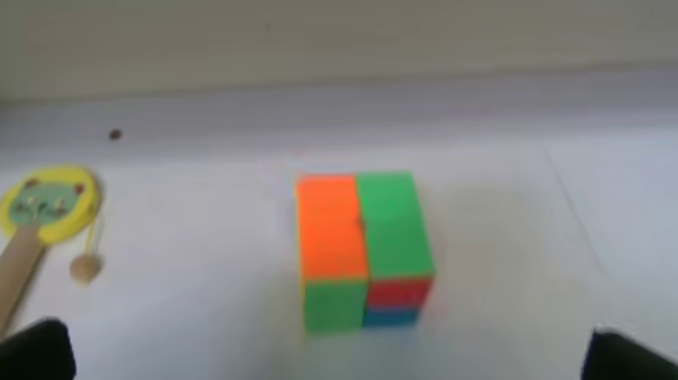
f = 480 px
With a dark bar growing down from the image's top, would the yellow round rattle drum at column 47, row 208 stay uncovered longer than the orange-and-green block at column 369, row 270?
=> no
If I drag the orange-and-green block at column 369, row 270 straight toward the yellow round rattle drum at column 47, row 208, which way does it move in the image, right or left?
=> left
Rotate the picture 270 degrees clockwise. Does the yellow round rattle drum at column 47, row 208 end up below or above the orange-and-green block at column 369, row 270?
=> below
